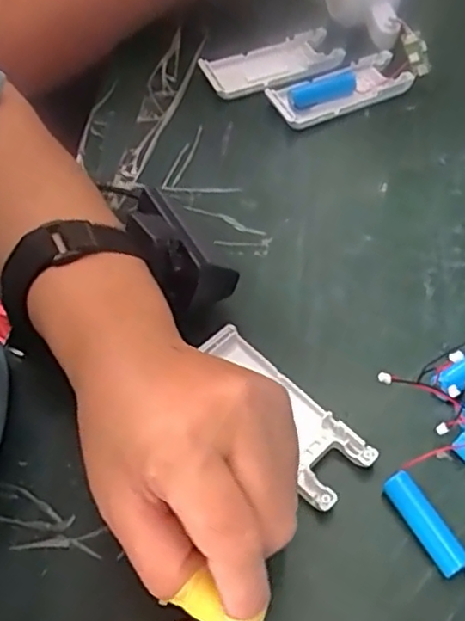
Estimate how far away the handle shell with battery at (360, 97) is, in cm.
46.9
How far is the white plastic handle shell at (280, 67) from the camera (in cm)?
48.2
